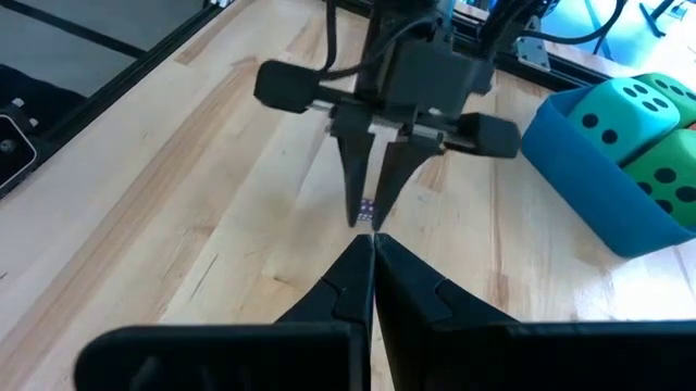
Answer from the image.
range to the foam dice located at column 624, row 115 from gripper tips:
417mm
